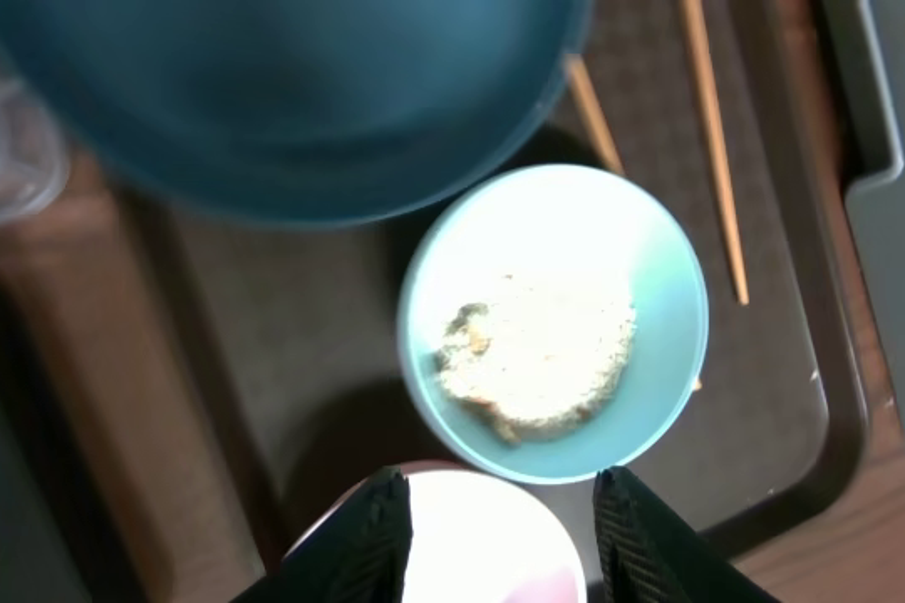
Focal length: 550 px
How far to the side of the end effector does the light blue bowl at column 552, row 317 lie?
For the light blue bowl at column 552, row 317: 2.4 centimetres to the right.

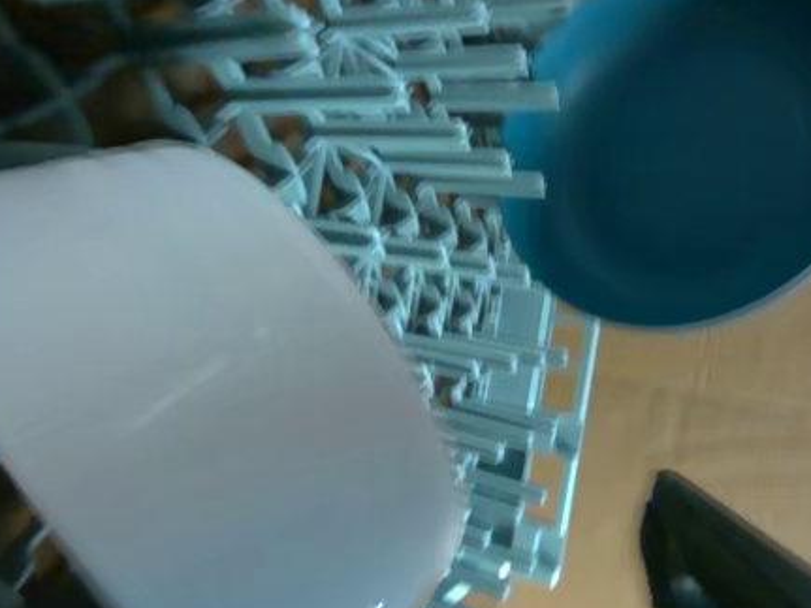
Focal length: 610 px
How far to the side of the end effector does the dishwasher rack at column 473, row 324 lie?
For the dishwasher rack at column 473, row 324: 3.2 centimetres to the right.

